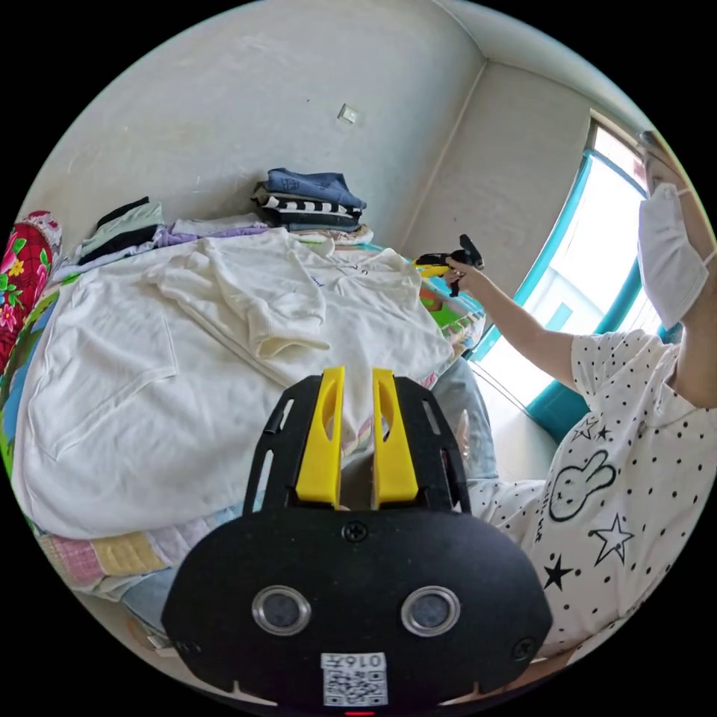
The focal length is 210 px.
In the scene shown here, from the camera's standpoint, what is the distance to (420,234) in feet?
5.464

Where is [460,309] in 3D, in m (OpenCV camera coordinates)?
(0.324, -0.186, 0.636)

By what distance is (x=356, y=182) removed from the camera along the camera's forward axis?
1041 mm

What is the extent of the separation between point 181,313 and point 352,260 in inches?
20.06

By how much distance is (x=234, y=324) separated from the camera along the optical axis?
24.8cm

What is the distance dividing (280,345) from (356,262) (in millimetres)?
476

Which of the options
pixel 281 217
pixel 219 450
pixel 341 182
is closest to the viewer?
pixel 219 450

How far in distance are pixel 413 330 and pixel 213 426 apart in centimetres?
34.3

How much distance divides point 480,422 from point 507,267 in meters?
1.482

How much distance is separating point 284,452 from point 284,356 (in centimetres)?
18.5

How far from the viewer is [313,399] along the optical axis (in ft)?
0.310

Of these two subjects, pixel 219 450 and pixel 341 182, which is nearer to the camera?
pixel 219 450

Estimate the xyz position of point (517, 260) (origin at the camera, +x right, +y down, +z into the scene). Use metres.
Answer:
(1.198, -0.815, 1.238)

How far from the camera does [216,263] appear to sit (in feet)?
1.030

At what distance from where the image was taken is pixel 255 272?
1.239 feet

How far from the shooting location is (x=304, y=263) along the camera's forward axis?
0.488m

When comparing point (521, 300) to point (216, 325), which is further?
point (521, 300)

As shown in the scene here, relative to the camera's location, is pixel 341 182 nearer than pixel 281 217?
No

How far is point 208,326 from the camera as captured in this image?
0.767 ft

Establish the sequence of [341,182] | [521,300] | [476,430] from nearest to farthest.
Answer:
[476,430] → [341,182] → [521,300]

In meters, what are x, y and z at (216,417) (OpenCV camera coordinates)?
(-0.141, 0.050, 0.173)

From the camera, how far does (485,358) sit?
1.833 metres

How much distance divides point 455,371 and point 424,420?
53.4cm
